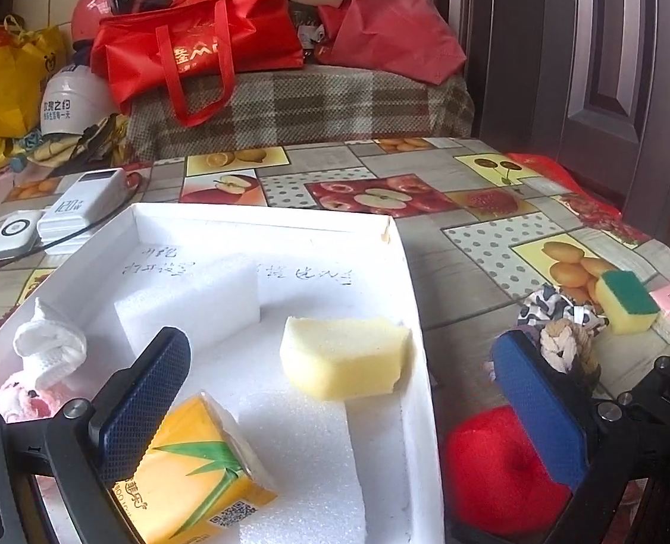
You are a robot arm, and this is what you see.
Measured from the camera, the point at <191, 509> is 4.1 in away.
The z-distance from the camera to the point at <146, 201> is 16.2 in.
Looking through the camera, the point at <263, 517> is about 4.7 in away.
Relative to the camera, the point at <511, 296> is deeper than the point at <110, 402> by 8.3 in.
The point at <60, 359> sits 5.5 in from the camera.
